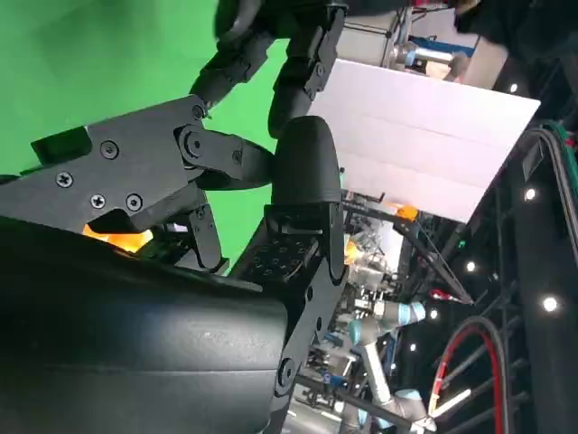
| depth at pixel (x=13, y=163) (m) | 0.226 |
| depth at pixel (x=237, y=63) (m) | 0.239 |
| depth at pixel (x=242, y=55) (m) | 0.241 |
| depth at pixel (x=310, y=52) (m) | 0.225 |
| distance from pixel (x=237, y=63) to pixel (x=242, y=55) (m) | 0.008 |
